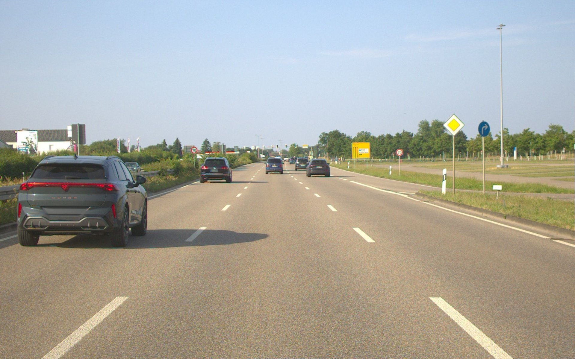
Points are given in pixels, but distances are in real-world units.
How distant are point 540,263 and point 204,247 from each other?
5.68 metres

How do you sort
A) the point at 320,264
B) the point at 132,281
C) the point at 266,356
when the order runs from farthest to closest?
the point at 320,264 → the point at 132,281 → the point at 266,356

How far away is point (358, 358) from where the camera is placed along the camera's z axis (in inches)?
307

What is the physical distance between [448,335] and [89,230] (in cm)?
850

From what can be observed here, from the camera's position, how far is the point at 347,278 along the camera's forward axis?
1326 cm

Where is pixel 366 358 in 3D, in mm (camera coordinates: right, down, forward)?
(615, 1386, 7816)

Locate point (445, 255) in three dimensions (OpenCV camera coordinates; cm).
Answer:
(258, 127, 1655)

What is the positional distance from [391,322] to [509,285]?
3403 millimetres

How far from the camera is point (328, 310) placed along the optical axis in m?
10.4

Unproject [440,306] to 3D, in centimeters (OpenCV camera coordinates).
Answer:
(162, 136, 1075)

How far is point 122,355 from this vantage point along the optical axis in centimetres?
797

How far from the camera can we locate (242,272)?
13784mm

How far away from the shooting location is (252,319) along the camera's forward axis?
970 centimetres

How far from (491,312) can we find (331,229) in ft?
39.3

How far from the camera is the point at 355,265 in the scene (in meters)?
14.9

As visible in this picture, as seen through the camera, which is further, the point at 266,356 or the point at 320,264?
the point at 320,264

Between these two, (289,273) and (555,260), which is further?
(555,260)

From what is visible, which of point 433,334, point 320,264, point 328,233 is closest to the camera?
point 433,334

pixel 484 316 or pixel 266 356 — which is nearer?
pixel 266 356

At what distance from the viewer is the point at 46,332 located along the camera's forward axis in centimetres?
901

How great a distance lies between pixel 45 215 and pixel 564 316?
343 inches

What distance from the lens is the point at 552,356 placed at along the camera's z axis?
8.17 metres

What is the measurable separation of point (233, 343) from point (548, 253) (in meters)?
9.59
